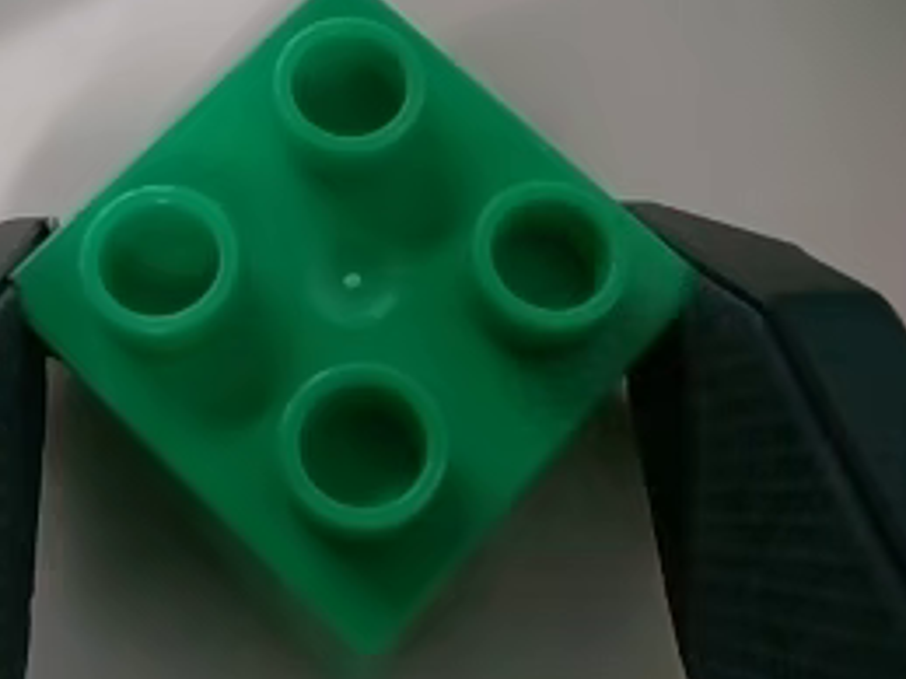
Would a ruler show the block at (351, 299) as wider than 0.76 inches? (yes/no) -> yes
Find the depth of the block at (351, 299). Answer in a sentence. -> The camera is separated from the block at (351, 299) by 3.3 inches.
